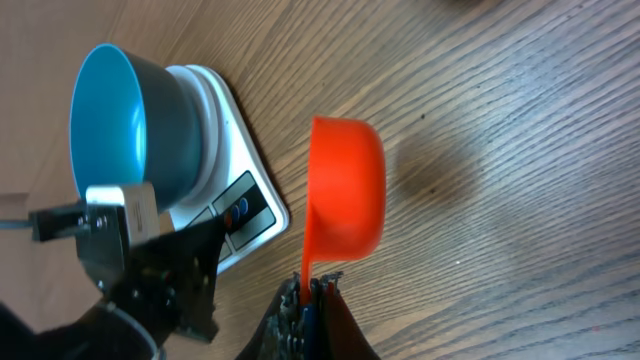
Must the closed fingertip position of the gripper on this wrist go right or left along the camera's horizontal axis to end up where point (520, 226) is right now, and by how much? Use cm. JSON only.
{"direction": "right", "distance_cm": 12.0}

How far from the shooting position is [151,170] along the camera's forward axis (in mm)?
252

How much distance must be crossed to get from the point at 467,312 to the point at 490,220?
6.3 centimetres

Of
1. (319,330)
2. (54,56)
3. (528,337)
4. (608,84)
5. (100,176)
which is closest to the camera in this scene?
(319,330)

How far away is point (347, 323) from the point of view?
6.7cm

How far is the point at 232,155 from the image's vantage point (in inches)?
12.09

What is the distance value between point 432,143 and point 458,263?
0.266 feet

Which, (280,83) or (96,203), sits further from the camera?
(280,83)

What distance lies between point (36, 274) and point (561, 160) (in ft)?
3.524

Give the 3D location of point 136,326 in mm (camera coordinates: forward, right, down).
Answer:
(211, -119, 97)

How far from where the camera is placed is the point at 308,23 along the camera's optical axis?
0.278m

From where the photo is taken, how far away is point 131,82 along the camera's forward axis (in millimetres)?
335

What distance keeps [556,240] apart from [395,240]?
9.6 centimetres

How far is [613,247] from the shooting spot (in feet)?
0.546

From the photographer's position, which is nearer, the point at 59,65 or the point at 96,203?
the point at 96,203

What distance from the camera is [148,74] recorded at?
0.261 m

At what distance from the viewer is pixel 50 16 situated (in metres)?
0.471

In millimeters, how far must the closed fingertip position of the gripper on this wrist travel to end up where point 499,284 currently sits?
155

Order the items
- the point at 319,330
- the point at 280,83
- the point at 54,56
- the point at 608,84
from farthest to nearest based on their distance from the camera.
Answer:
the point at 54,56 → the point at 280,83 → the point at 608,84 → the point at 319,330

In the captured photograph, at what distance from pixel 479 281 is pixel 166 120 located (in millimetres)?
257

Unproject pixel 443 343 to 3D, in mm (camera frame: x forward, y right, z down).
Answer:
(219, 86, 112)

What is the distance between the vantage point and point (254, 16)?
317 mm

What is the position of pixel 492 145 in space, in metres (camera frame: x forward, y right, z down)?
(0.198, 0.107, -0.020)

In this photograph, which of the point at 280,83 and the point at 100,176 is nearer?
the point at 280,83

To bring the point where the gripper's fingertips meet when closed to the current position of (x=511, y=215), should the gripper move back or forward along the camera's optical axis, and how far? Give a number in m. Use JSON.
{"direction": "forward", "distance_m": 0.098}

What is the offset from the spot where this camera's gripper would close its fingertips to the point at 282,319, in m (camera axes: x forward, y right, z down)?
(-0.027, -0.007, -0.005)

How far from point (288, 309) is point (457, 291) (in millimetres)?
177
